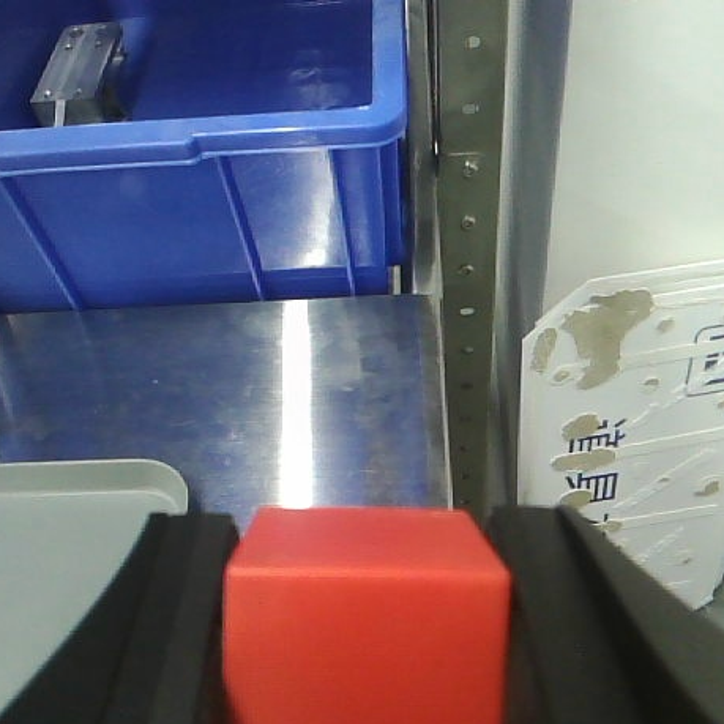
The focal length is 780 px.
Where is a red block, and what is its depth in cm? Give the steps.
Pixel: (369, 630)
Edge pixels: (223, 632), (510, 632)
Size in pixels = 510 - 223 = 287 px
Real size ~ 3.3 cm
Distance from the camera = focal length * real size / size in pixels = 780 * 3.3 / 287 = 9.0 cm
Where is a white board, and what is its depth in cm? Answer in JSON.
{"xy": [677, 412], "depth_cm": 90.0}
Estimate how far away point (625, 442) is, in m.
0.923
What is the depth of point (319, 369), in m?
0.495
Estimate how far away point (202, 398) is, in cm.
48.8
